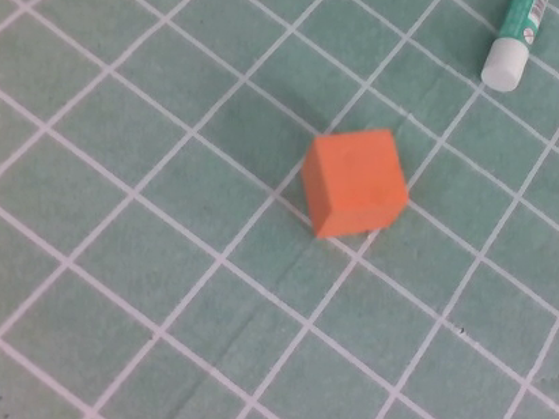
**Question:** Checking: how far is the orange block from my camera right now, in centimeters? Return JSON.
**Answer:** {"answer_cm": 36.3}

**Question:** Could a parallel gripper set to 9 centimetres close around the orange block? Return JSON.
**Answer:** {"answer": true}

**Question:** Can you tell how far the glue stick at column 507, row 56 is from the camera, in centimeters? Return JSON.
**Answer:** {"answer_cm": 44.2}

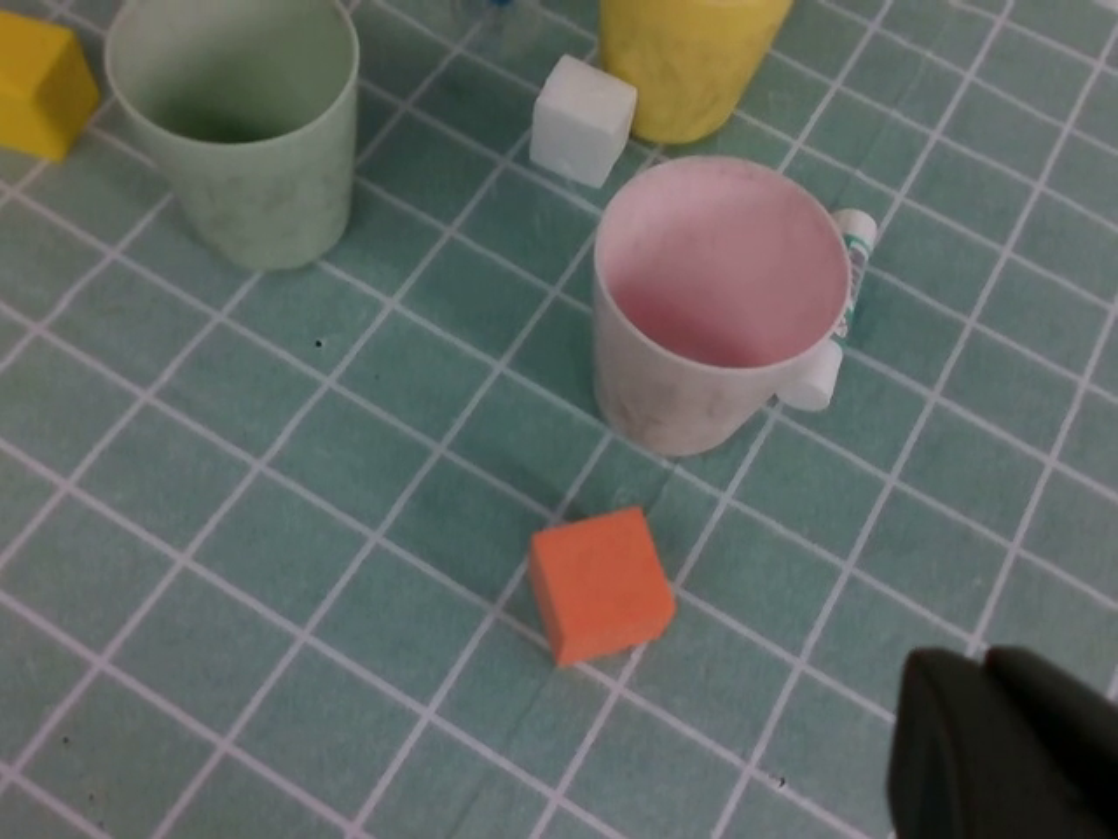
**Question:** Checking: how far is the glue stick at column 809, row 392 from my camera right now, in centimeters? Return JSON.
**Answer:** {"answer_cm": 39.7}

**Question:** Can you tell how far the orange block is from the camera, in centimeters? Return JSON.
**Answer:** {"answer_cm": 32.9}

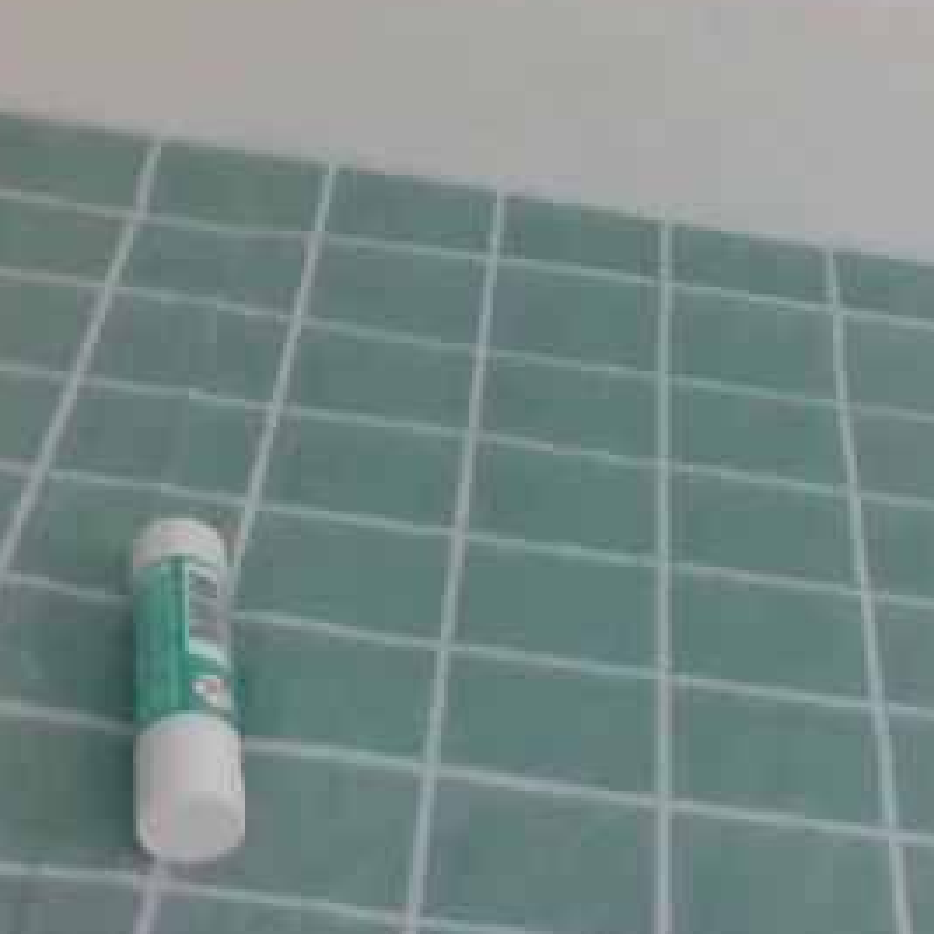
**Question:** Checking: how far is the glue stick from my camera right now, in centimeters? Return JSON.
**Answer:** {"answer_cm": 44.8}

